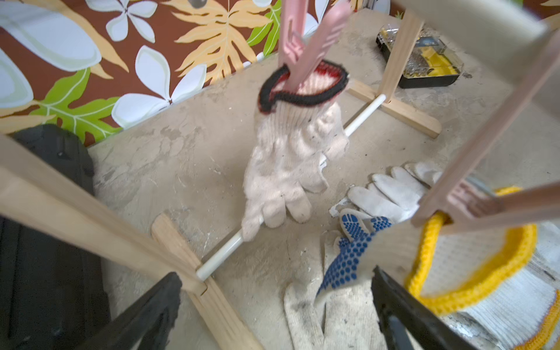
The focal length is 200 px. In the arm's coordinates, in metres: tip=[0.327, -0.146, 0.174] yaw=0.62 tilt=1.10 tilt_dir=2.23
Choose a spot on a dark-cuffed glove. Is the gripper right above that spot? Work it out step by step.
Dark-cuffed glove: pixel (288, 145)
Going straight down, the gripper lands at: (288, 307)
Offset right in the picture ≈ 0.008 m
Offset up in the picture ≈ 0.092 m
Picture right, in the arm's axes = (cos(yaw), sin(yaw)) = (cos(0.62), sin(0.62)) = (0.814, 0.581)
Picture up, in the arm's axes = (-sin(yaw), cos(yaw)) = (-0.581, 0.814)
Move = offset right * picture right + offset up * picture up = 0.008 * (0.814, 0.581) + 0.092 * (-0.581, 0.814) = (-0.047, 0.080) m
Goal = tip + move = (0.327, -0.146) + (-0.047, 0.080) = (0.280, -0.066) m
Distance to move = sqrt((-0.047)^2 + 0.080^2) = 0.093 m
Lined up (within 0.02 m)? 0.093 >= 0.02, so no
